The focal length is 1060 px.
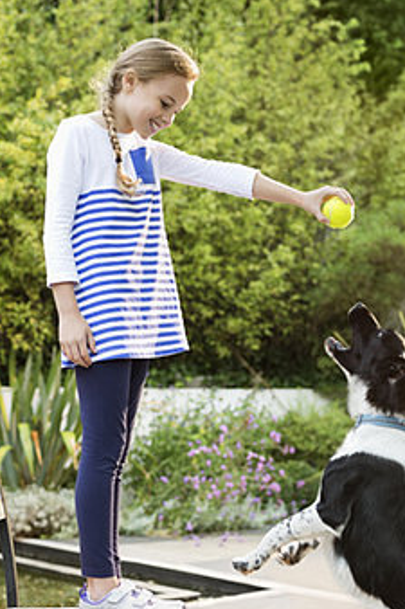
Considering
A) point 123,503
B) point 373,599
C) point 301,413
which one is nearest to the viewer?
point 373,599

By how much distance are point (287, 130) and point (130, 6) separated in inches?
93.8

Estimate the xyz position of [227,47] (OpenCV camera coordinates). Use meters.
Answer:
(0.28, -2.83, 11.95)

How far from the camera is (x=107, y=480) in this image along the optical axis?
8.43ft

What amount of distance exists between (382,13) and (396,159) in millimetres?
5774

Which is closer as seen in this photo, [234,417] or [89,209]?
[89,209]

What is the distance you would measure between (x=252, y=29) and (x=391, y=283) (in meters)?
3.66

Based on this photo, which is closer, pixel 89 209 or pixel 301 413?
pixel 89 209

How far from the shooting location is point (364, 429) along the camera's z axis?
2.27 m

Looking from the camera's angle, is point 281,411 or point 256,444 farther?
point 281,411

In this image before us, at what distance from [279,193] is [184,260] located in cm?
894

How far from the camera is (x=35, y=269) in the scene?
33.3 ft

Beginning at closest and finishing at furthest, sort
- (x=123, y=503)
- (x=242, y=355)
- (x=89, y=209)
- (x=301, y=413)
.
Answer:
(x=89, y=209) → (x=123, y=503) → (x=301, y=413) → (x=242, y=355)

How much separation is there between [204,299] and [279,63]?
334 cm

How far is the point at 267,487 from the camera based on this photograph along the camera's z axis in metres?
8.49

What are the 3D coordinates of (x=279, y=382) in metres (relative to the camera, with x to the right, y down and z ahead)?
(0.92, 0.94, 12.61)

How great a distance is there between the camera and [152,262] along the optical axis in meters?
2.69

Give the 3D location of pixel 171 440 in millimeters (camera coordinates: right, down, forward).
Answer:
(-257, 1139, 8826)

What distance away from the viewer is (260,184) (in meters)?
2.92

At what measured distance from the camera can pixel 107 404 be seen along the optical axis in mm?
2572

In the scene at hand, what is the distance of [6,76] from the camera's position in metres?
10.3

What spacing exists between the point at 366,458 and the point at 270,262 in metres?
10.0

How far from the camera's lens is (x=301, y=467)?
8872mm
